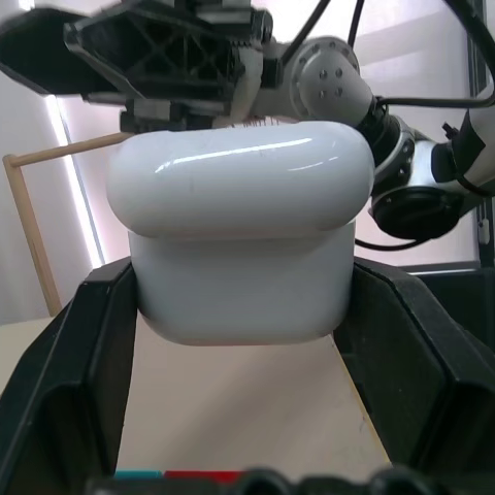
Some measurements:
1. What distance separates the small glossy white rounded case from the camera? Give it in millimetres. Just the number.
75
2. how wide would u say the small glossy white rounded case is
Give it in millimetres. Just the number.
47
